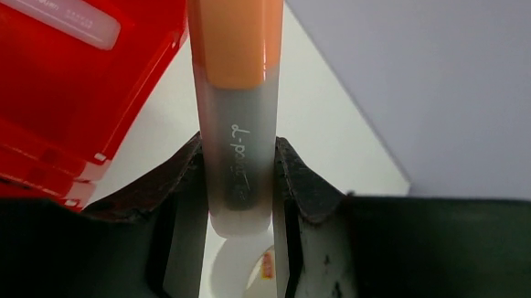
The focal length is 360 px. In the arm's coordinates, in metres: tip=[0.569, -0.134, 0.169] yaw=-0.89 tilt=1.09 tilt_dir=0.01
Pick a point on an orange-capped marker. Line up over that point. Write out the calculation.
Orange-capped marker: pixel (235, 44)
Spot straight below the gripper: (109, 115)
Error right in the picture ≈ -0.041 m (as if seen from straight overhead; perspective puts the point's pixel right of the landing spot)
Error up in the picture ≈ 0.037 m
Picture right, in the arm's axes = (cos(yaw), sin(yaw)) = (cos(-0.89), sin(-0.89)) = (0.629, -0.777)
Picture up, in the arm's axes = (-sin(yaw), cos(yaw)) = (0.777, 0.629)
Move = error right · picture right + error up · picture up = -0.041 · (0.629, -0.777) + 0.037 · (0.777, 0.629) = (0.003, 0.055) m
New position = tip + move = (0.569, -0.134) + (0.003, 0.055) = (0.572, -0.079) m
Distance to move = √(0.003² + 0.055²) = 0.055 m
Lined up to begin with (within 0.02 m)? 0.055 ≥ 0.02, so no
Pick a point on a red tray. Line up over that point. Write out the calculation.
Red tray: pixel (47, 90)
Spot straight below the gripper: (109, 115)
Error right in the picture ≈ -0.023 m
Error up in the picture ≈ 0.015 m
Picture right, in the arm's axes = (cos(yaw), sin(yaw)) = (cos(-0.89), sin(-0.89)) = (0.629, -0.777)
Picture up, in the arm's axes = (-sin(yaw), cos(yaw)) = (0.777, 0.629)
Move = error right · picture right + error up · picture up = -0.023 · (0.629, -0.777) + 0.015 · (0.777, 0.629) = (-0.003, 0.027) m
New position = tip + move = (0.569, -0.134) + (-0.003, 0.027) = (0.566, -0.107) m
Distance to move = √((-0.003)² + 0.027²) = 0.027 m
Lined up to begin with (within 0.02 m)? 0.027 ≥ 0.02, so no
